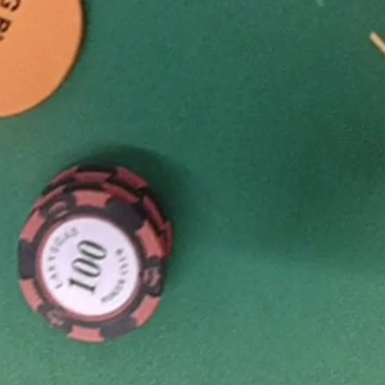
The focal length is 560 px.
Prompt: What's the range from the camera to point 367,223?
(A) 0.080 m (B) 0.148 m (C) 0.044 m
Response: B

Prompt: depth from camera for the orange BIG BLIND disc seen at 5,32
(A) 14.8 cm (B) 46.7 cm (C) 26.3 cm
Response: A

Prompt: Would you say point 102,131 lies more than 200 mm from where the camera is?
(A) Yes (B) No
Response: B

